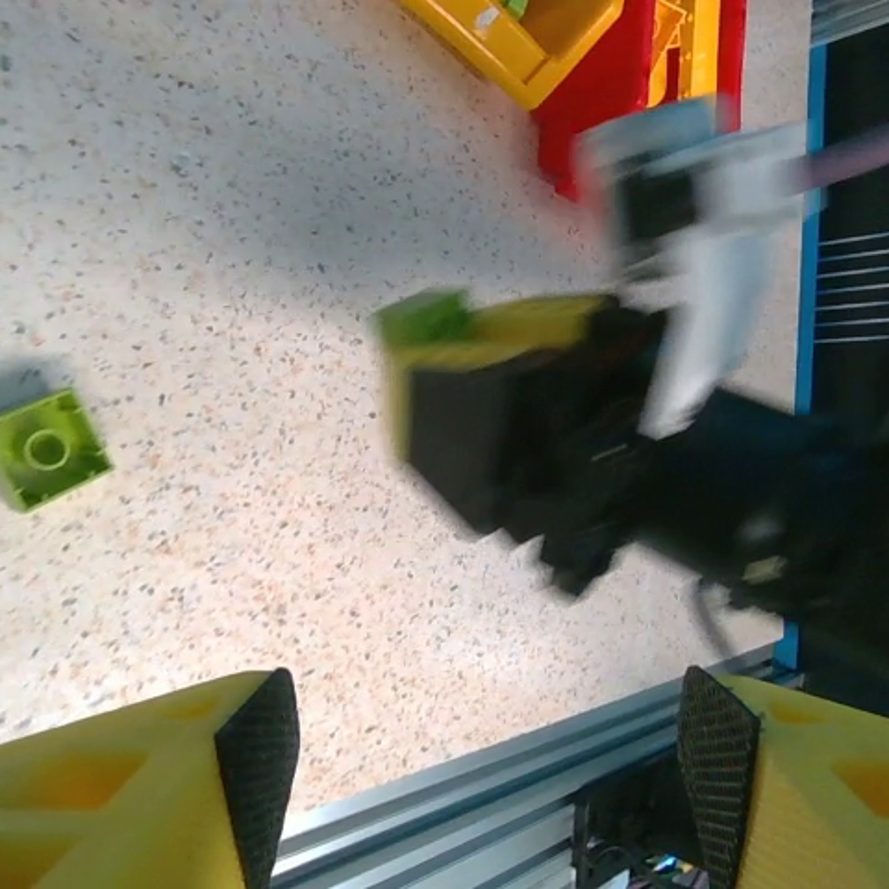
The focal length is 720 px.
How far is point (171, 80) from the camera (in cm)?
28.3
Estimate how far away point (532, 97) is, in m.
0.388
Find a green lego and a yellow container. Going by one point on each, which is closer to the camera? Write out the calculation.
Green lego: pixel (41, 445), depth ≈ 23.9 cm
Yellow container: pixel (526, 56), depth ≈ 37.2 cm
Compare the depths: 23.9 < 37.2
Closer: green lego
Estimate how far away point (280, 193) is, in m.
0.319
